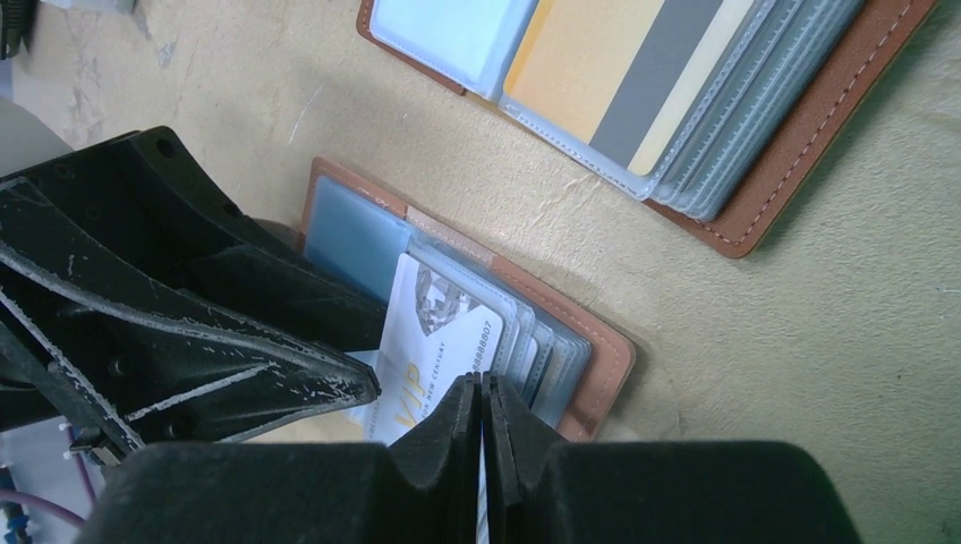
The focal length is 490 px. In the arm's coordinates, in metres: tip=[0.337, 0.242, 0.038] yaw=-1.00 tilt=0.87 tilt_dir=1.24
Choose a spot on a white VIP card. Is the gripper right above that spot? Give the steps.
White VIP card: at (442, 328)
Going straight down, the gripper lands at: (493, 361)
Gap right in the image ≈ -0.022 m
Gap up in the image ≈ 0.006 m
Image right, in the arm's axes = (cos(yaw), sin(yaw)) = (cos(-1.00), sin(-1.00)) = (0.540, -0.841)
Image up, in the arm's axes = (-sin(yaw), cos(yaw)) = (0.841, 0.540)
Move = gap right × image right + gap up × image up = -0.022 × (0.540, -0.841) + 0.006 × (0.841, 0.540) = (-0.007, 0.022) m
New position = tip + move = (0.337, 0.242) + (-0.007, 0.022) = (0.330, 0.264) m
Length of the move = √((-0.007)² + 0.022²) = 0.023 m
Lined up (within 0.02 m)? 0.023 ≥ 0.02, so no
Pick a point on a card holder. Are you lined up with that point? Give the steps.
Card holder: at (358, 232)
Going straight down, the gripper lands at: (493, 361)
Gap right in the image ≈ -0.075 m
Gap up in the image ≈ 0.035 m
Image right, in the arm's axes = (cos(yaw), sin(yaw)) = (cos(-1.00), sin(-1.00)) = (0.540, -0.841)
Image up, in the arm's axes = (-sin(yaw), cos(yaw)) = (0.841, 0.540)
Move = gap right × image right + gap up × image up = -0.075 × (0.540, -0.841) + 0.035 × (0.841, 0.540) = (-0.011, 0.082) m
New position = tip + move = (0.337, 0.242) + (-0.011, 0.082) = (0.326, 0.324) m
Length of the move = √((-0.011)² + 0.082²) = 0.083 m
Lined up (within 0.02 m)? 0.083 ≥ 0.02, so no
